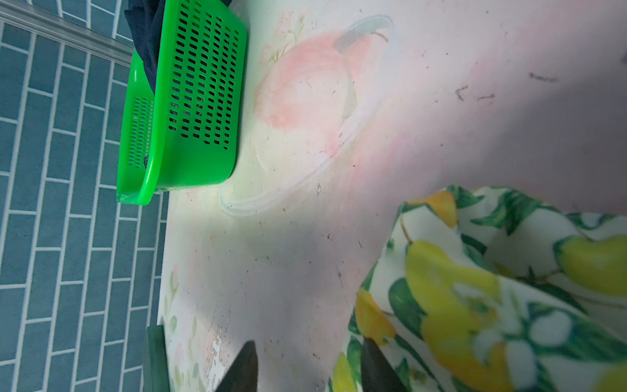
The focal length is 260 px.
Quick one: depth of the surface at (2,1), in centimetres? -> 44.6 cm.
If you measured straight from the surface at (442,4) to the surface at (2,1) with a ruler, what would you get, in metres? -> 0.732 m.
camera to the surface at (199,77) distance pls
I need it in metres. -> 0.275 m.
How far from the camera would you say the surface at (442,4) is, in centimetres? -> 14.9 cm.
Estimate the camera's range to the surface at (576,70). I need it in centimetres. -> 10.6 cm.
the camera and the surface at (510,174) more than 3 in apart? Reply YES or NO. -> YES.
